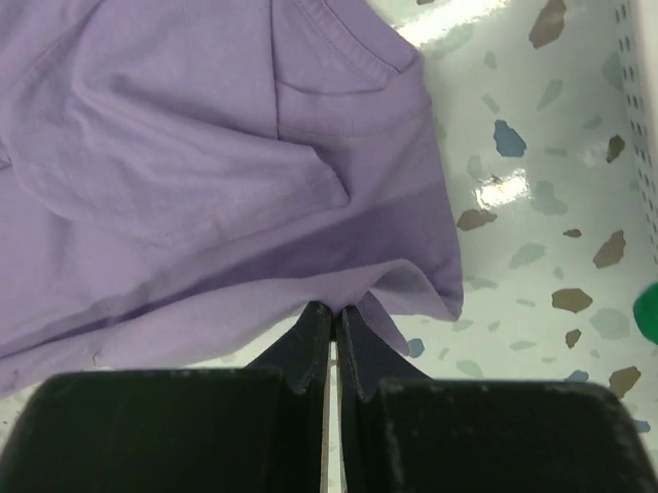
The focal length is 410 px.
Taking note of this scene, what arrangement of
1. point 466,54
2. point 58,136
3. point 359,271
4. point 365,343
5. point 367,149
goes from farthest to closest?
point 58,136 → point 367,149 → point 466,54 → point 359,271 → point 365,343

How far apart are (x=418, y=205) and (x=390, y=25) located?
0.091m

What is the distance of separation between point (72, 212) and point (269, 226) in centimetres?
12.6

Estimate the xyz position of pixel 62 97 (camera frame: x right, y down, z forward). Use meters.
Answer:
(-0.167, -0.095, 0.243)

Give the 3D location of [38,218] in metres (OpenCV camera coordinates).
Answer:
(-0.212, -0.025, 0.283)

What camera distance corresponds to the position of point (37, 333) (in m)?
0.327

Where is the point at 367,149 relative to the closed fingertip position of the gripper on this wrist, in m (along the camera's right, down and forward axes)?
(0.018, -0.073, 0.068)

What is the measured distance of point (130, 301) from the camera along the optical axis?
292mm

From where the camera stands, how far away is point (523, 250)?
22.3cm

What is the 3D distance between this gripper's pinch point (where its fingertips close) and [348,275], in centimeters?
1.3

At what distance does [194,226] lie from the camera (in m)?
0.253

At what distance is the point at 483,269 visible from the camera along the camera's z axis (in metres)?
0.232

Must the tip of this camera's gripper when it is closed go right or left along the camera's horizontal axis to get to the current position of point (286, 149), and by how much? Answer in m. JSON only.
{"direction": "left", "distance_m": 0.026}

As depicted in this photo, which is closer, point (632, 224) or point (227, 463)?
point (227, 463)

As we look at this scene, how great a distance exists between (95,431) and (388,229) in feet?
0.684

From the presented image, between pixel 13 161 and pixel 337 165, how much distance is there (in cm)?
20.0

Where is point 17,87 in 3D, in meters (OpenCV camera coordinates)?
(-0.193, -0.100, 0.241)

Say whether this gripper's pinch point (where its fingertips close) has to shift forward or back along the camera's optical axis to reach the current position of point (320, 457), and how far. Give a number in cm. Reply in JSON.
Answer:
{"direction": "back", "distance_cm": 8.7}

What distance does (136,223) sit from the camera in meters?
0.257

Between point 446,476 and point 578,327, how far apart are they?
246 millimetres

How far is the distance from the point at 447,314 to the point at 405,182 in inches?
3.19

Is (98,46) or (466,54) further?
(98,46)

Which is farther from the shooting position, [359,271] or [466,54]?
[466,54]

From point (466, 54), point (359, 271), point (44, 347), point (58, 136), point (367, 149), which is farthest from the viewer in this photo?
point (44, 347)

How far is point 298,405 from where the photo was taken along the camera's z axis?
0.044 meters

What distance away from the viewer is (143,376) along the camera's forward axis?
0.110 feet

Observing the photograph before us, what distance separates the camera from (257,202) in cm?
23.7
